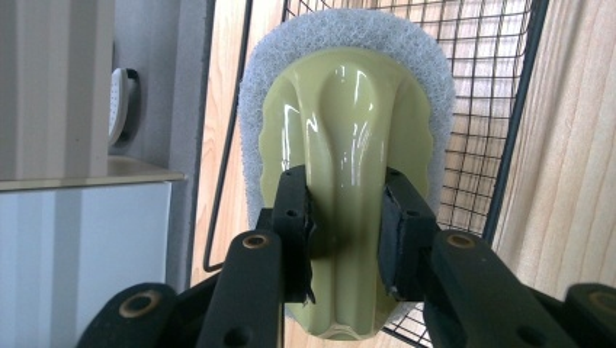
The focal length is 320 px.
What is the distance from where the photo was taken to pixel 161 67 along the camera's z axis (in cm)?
152.0

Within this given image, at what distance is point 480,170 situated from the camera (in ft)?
0.711

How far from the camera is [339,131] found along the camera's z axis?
8.6 centimetres

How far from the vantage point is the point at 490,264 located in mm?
63

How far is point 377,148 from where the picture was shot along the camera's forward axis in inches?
3.35

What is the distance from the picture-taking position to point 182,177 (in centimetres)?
140.0

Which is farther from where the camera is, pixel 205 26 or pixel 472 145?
pixel 205 26

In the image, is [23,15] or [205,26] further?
[205,26]

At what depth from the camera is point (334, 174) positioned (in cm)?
8.8

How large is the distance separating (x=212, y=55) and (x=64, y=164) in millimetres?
1010

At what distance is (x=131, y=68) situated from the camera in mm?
1684

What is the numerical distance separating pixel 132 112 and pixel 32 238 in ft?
2.841

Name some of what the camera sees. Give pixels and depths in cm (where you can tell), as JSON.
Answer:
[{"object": "glossy grip", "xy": [349, 145], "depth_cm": 8.6}, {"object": "basket mesh", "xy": [493, 87]}]

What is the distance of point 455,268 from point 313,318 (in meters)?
0.050

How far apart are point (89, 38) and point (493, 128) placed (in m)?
1.314

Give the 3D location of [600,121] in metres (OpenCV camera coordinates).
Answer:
(0.169, -0.031, 0.181)

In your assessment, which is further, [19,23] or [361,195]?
[19,23]

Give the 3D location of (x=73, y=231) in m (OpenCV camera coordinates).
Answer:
(-0.824, 0.201, 1.097)
